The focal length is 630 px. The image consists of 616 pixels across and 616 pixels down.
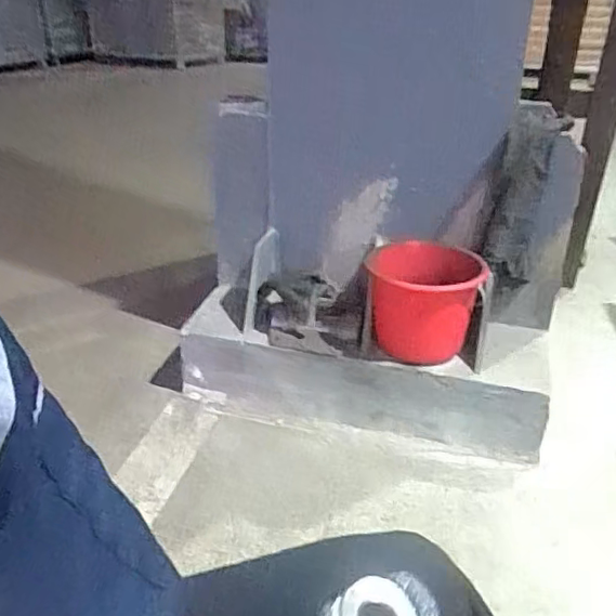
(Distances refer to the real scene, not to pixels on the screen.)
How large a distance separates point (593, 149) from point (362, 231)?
72.5 centimetres

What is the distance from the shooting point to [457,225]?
129.6 cm

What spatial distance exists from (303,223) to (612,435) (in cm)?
79.6

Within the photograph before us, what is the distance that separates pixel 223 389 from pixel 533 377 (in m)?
0.61

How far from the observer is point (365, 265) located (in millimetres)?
1159

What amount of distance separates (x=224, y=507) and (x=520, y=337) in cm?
68.6

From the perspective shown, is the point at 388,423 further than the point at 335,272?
No

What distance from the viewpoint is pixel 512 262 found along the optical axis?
1.21 m

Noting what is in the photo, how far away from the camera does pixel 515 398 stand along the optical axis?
1130 millimetres

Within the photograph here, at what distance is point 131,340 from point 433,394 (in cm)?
73.5

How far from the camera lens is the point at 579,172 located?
1.15m

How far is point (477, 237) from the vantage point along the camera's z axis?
3.980 ft

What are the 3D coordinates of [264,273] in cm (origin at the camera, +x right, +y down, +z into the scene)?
(-9.5, -7.6, 137.9)

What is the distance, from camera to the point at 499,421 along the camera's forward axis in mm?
1152

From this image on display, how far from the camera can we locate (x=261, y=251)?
4.480 ft

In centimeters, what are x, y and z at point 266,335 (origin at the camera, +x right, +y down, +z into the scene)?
(-8.1, 5.3, 124.2)

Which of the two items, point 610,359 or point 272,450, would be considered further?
point 610,359

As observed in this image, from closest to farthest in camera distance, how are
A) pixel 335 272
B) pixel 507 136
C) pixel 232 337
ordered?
pixel 507 136 < pixel 232 337 < pixel 335 272

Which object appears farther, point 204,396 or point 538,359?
point 204,396

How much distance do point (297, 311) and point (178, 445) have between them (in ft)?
1.13

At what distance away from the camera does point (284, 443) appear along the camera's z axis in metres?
1.23

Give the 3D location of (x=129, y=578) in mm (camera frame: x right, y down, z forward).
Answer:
(-85, 129, 304)

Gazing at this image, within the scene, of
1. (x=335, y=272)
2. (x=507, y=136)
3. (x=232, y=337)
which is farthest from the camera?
(x=335, y=272)
